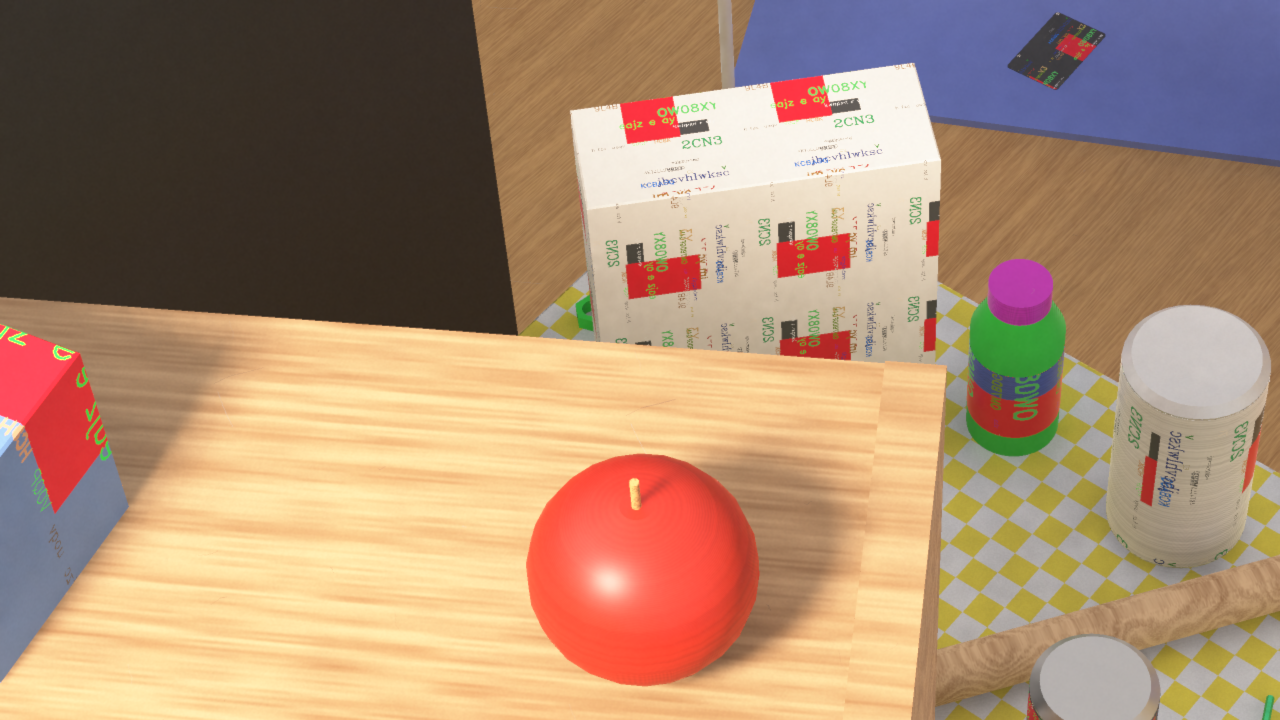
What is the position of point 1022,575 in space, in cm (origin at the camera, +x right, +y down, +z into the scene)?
(18.1, 10.2, 142.3)

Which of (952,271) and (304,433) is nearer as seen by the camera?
(304,433)

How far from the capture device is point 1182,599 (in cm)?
137.9

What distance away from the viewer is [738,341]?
1385 millimetres

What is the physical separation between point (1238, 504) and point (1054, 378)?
0.349ft

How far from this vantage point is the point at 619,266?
4.375 ft

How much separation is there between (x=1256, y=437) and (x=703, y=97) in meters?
0.294

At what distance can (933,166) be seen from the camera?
1311 millimetres

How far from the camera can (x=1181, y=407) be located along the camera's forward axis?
1329mm

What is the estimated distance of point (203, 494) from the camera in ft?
2.777

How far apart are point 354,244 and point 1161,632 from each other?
55.9 centimetres

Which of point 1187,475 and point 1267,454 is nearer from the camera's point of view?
point 1187,475

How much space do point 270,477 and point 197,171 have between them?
73.8cm

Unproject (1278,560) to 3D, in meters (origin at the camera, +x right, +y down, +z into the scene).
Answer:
(0.295, 0.093, 1.391)

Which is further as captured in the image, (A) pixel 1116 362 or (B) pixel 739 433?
(A) pixel 1116 362

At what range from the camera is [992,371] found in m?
1.423

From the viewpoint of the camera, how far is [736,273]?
1.348 metres
